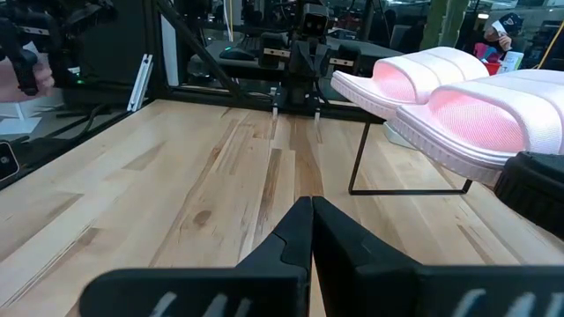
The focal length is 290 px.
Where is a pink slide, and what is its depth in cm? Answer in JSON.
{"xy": [410, 74], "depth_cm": 25.3}
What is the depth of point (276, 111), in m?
0.72
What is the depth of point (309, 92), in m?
0.73
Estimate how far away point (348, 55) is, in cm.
54.4
